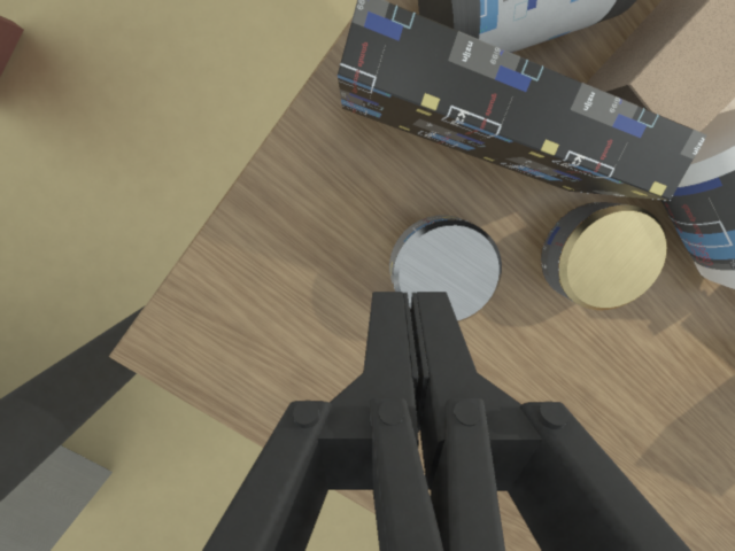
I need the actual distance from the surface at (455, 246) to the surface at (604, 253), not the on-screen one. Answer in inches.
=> 4.6 inches
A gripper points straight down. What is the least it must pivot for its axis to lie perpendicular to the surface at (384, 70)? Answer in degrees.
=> 0°
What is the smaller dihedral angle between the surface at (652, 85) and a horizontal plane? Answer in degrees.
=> 0°
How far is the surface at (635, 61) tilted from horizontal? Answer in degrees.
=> 90°
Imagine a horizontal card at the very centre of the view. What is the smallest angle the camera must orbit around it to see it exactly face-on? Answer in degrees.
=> 17°
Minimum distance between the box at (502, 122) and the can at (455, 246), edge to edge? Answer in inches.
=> 1.9 inches
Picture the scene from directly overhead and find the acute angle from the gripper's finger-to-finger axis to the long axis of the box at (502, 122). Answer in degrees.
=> 18°
